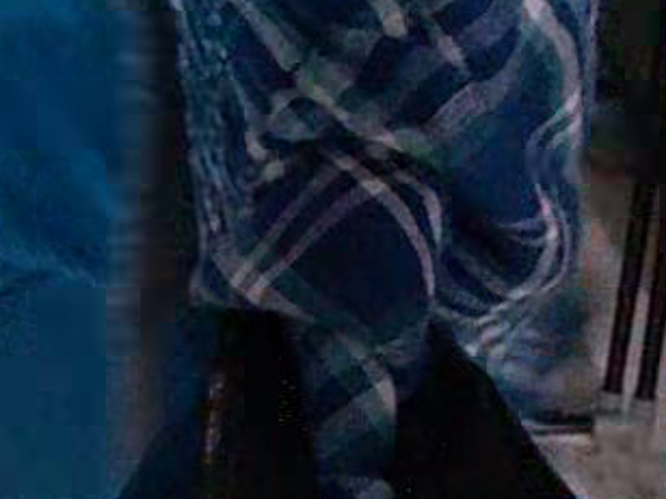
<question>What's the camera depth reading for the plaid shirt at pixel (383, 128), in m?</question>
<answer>0.076 metres</answer>
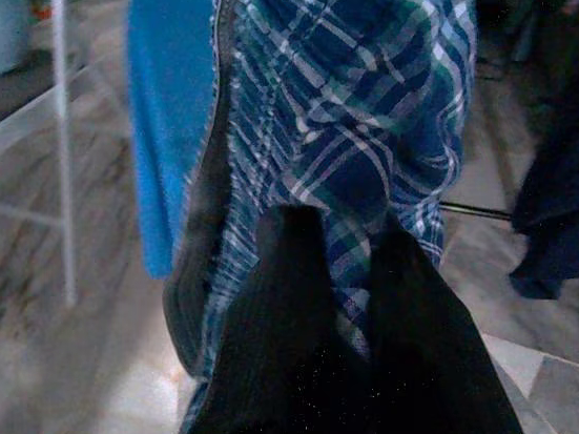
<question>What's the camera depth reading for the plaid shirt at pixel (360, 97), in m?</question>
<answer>0.077 metres</answer>
